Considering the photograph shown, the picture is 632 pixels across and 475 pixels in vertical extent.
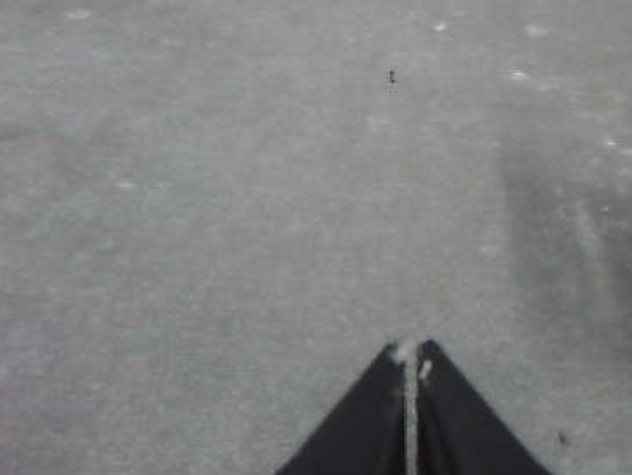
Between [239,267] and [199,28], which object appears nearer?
[239,267]

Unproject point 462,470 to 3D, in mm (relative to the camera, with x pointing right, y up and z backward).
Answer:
(15, -25, -84)

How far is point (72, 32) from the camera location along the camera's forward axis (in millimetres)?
517

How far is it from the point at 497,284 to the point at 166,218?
0.15m

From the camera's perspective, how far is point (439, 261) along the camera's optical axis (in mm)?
327

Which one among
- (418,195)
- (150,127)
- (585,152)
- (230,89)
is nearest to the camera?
(418,195)

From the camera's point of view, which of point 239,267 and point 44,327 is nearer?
point 44,327

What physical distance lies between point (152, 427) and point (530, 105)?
0.905ft

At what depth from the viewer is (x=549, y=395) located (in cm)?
26.8

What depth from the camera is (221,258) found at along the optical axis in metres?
0.33

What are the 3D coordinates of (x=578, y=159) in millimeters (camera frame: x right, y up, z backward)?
(133, 39, -388)

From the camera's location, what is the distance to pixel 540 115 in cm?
42.5

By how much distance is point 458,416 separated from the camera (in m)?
0.10

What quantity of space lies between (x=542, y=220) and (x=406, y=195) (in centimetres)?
6.3

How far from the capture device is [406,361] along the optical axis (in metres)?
0.11

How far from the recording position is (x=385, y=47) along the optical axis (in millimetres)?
497

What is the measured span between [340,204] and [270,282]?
6.0cm

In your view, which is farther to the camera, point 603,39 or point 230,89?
point 603,39

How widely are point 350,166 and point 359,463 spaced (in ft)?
1.00

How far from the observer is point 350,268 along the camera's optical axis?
0.33 m

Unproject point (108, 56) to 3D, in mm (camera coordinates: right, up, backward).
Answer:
(-124, 110, -490)

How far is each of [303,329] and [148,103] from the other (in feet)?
0.65

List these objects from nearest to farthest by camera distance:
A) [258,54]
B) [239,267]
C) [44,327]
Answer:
[44,327] < [239,267] < [258,54]
